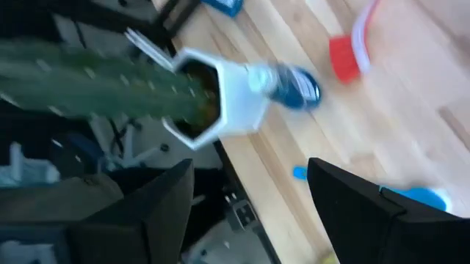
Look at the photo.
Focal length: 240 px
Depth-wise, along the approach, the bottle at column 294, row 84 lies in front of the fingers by 7.6 in.
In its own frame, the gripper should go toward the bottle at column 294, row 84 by 2.4 in right and 0.2 in up.
